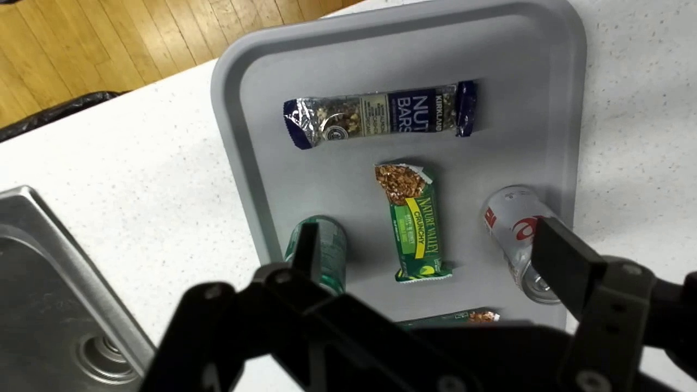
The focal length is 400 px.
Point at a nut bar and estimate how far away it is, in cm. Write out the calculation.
Location: (434, 109)
Opposite edges: (285, 123), (474, 108)
Apparent size = √((474 - 285)² + (123 - 108)²) = 190 px
Real size ≈ 16.1 cm
Depth = focal length × real size / apparent size = 400 × 16.1 / 190 = 33.9 cm
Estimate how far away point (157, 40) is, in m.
1.192
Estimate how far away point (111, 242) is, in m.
0.419
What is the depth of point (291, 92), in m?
0.346
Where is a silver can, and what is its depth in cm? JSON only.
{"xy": [514, 208], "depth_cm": 33.8}
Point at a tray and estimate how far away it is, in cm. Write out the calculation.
Location: (509, 44)
Opposite edges: (226, 150), (576, 164)
Apparent size = √((576 - 226)² + (164 - 150)²) = 350 px
Real size ≈ 30.9 cm
Depth = focal length × real size / apparent size = 400 × 30.9 / 350 = 35.3 cm
